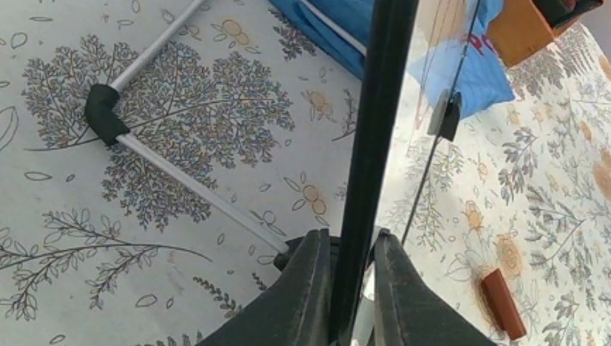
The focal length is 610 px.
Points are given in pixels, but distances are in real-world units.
The point at (464, 93) lies at a distance from the point at (54, 167) of about 27.7 centimetres.
As the crow flies, the point at (0, 229) to the point at (442, 267) is 23.0 centimetres.
Depth comparison of the point at (442, 267) and the point at (246, 249): the farther is the point at (442, 267).
